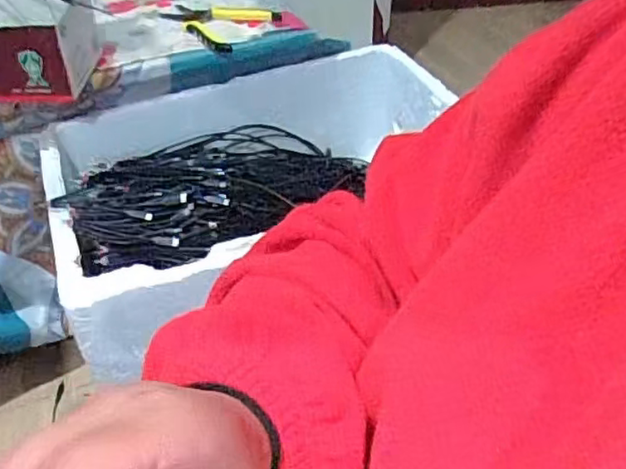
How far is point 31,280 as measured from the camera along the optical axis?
921 millimetres

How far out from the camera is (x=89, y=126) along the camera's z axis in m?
0.79

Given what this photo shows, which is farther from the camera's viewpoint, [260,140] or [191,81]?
[260,140]

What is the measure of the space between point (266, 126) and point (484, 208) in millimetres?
668

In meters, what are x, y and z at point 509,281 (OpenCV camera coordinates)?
(0.071, 0.017, 0.239)

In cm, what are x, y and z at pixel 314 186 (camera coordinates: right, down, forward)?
(0.1, -6.2, 80.3)

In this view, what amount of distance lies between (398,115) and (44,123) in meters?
0.49

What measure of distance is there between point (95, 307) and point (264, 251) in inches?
10.77

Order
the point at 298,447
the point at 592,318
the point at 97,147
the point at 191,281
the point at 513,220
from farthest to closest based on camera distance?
the point at 97,147
the point at 191,281
the point at 298,447
the point at 513,220
the point at 592,318

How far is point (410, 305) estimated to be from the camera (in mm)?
276

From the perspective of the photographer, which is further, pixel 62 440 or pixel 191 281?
pixel 191 281

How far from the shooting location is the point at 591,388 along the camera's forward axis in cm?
19.8

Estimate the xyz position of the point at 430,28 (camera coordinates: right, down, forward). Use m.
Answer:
(0.392, -0.694, 2.137)

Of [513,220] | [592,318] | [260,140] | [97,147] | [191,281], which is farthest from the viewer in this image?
[260,140]

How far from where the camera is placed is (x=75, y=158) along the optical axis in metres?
0.78

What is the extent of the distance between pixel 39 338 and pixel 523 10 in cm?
151.7

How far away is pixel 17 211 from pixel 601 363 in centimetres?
81.1

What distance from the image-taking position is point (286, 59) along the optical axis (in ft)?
2.77

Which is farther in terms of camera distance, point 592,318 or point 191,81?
point 191,81

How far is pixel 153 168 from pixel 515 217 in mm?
537

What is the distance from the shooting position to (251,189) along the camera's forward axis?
2.397 ft

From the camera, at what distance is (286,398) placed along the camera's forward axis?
0.881ft

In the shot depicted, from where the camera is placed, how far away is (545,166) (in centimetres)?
23.9
